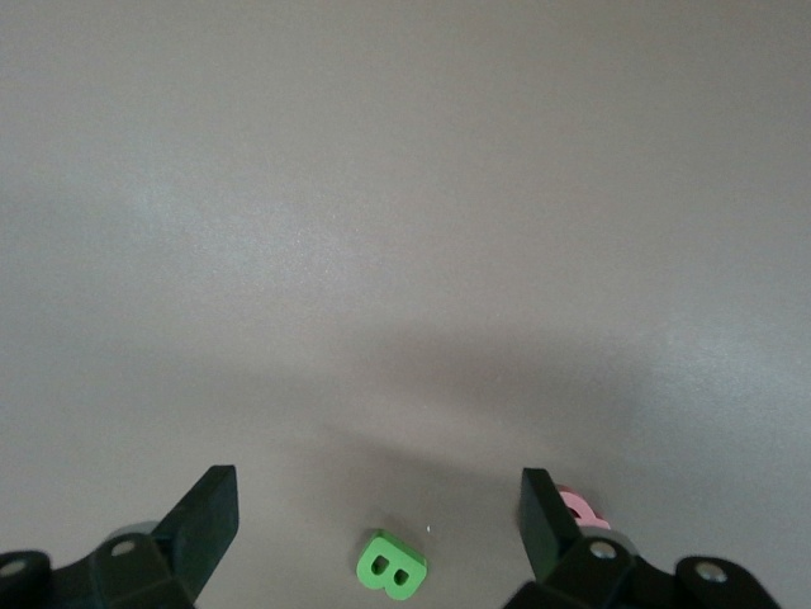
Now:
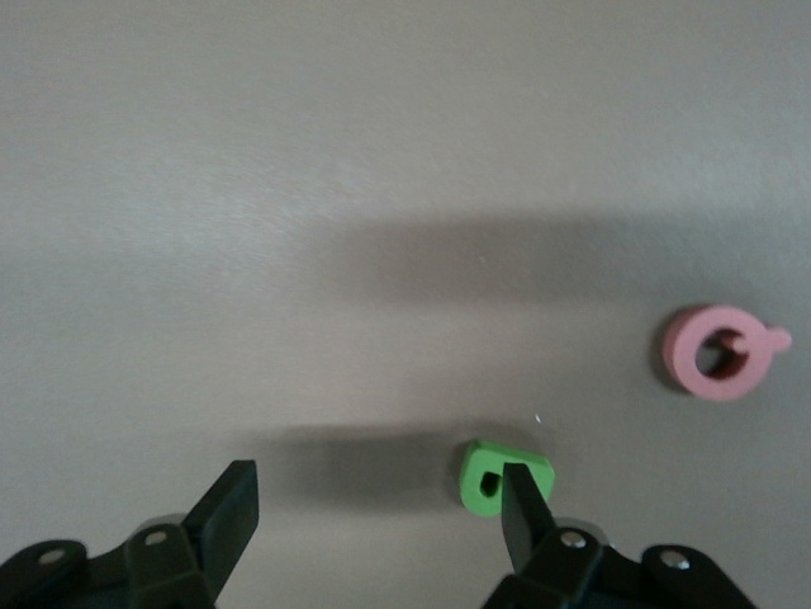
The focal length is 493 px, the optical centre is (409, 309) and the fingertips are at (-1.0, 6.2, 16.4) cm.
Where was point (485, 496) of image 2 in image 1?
[374, 573]
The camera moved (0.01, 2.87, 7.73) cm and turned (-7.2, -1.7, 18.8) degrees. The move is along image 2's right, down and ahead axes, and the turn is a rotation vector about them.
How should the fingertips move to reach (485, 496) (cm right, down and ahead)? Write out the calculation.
Same point in image 1: (374, 573)
Lens distortion: small
Corrected for the turn = (374, 573) rotated by (7.2, 1.7, -18.8) degrees = (462, 494)
Shift in x = 462 − 485 = -23 px
Pixels from centre = 462 − 409 = 53 px
Depth = (focal length × move right − pixels from centre × move ahead) / shift = (493 × 0.01 − 53 × 7.73) / (-23) = (4.93 − 409.69) / (-23) = -404.76 / (-23) = 17.6 cm
Right of the camera = (x − centre x) × depth / focal length = (485 − 409) × 17.6 / 493 = 2.7 cm
Down from the camera = (y − centre y) × depth / focal length = (496 − 309) × 17.6 / 493 = 6.7 cm
Offset = (right, down, depth) − fingertips = (2.7, 6.7, 17.6) − (-1.0, 6.2, 16.4) = (3.7, 0.5, 1.2) cm
If I closed now, would that point be between the fingertips? maybe
